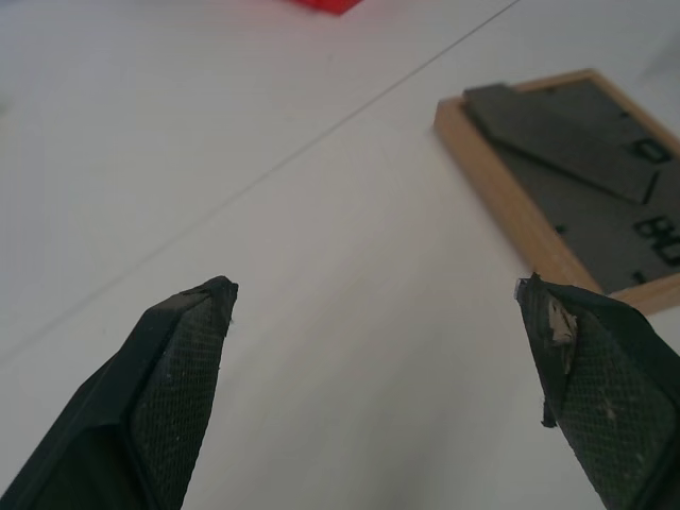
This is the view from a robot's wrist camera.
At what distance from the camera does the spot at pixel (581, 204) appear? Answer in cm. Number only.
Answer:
22.5
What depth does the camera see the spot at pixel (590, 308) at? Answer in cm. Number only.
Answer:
7.4
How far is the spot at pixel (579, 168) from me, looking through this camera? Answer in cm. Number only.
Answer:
23.8
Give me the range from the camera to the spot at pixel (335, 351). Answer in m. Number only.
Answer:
0.200
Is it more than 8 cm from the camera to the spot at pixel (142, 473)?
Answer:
no
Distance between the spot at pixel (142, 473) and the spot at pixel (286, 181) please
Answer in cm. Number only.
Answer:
22.7
